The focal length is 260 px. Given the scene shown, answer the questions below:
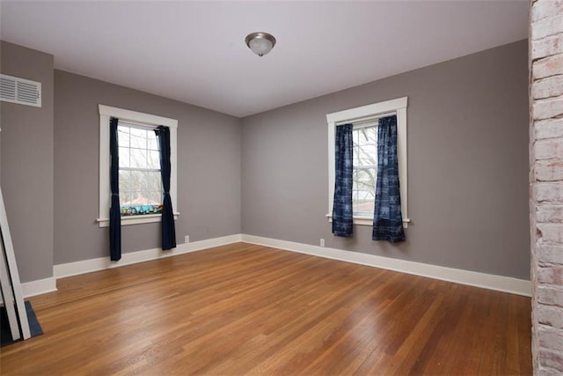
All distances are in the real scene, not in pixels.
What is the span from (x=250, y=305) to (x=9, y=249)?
206 centimetres

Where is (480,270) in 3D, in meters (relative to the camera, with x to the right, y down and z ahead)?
(2.27, 0.94, 2.99)

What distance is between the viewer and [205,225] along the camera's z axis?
502cm

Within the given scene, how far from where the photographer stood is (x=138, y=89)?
4.09 metres

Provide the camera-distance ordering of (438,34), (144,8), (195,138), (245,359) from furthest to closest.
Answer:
(195,138), (438,34), (144,8), (245,359)

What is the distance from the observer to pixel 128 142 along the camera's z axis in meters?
4.14

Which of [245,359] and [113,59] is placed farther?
[113,59]

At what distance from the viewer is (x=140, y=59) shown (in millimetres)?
3158

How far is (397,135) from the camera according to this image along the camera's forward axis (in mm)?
3600

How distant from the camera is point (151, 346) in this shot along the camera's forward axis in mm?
1880

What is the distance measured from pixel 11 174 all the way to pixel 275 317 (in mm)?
3060

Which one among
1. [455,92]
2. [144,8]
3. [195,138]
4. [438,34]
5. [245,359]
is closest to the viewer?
[245,359]

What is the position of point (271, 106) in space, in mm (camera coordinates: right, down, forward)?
(-191, -1544, 4957)

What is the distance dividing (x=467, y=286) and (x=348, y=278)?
1.31 meters

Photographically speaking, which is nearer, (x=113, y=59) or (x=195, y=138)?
(x=113, y=59)

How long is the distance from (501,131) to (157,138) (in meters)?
4.75

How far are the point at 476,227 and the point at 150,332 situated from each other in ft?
11.4

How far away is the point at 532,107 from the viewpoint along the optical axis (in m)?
1.12

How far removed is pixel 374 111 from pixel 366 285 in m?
2.38

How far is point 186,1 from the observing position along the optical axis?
219 centimetres

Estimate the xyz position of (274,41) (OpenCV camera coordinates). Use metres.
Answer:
(-0.08, -1.53, 2.75)

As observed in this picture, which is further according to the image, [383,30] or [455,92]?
[455,92]

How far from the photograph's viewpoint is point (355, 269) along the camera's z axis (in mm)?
3688
